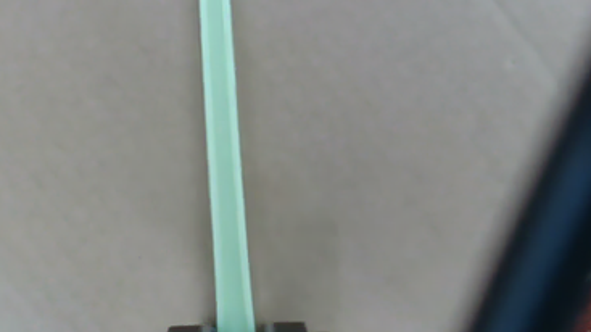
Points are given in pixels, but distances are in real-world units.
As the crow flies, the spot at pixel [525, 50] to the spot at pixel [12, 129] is 19.8 centimetres.
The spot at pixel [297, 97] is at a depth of 27.7 centimetres.
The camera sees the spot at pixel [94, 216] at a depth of 27.5 centimetres.
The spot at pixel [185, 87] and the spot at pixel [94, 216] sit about 6.1 centimetres from each other.
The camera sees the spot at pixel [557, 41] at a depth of 28.2 centimetres.
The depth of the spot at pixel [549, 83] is 28.3 centimetres.
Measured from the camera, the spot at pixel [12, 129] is 27.2 centimetres away.
